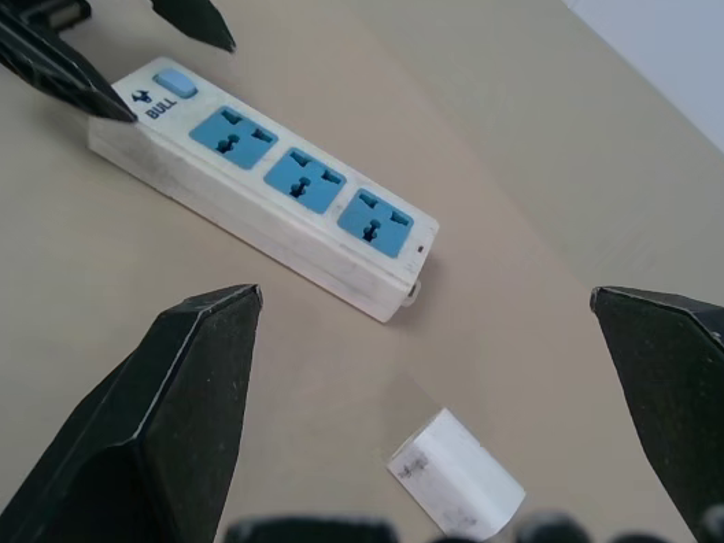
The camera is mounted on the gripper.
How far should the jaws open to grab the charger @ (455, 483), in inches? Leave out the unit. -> 1.8
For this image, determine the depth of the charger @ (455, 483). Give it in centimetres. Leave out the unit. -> 20.6
